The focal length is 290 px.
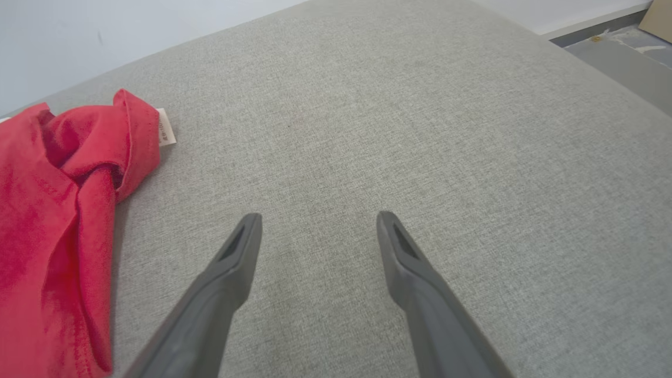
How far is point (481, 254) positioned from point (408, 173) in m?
0.061

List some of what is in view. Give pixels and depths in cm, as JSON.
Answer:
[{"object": "garment", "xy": [11, 215], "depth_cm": 15.1}]

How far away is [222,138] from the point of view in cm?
21.1

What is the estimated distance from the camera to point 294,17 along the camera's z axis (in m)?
0.339

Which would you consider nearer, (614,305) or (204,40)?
(614,305)

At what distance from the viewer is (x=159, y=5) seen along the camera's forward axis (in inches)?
18.12

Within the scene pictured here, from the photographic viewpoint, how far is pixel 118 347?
5.24 inches

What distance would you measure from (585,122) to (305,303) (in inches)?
8.07

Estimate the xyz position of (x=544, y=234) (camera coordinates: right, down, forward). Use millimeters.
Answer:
(106, 23, 146)

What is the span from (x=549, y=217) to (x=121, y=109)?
25.9cm

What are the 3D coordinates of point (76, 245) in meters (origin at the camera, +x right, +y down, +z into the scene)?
(-0.142, 0.031, 0.149)

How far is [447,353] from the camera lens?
0.063 m

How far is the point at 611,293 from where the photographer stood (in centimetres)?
12.6

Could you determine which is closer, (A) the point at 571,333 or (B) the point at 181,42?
(A) the point at 571,333

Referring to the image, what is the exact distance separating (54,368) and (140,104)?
15.6 centimetres

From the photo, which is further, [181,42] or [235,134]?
[181,42]

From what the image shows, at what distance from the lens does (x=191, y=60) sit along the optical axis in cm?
30.2

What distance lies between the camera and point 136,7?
452mm
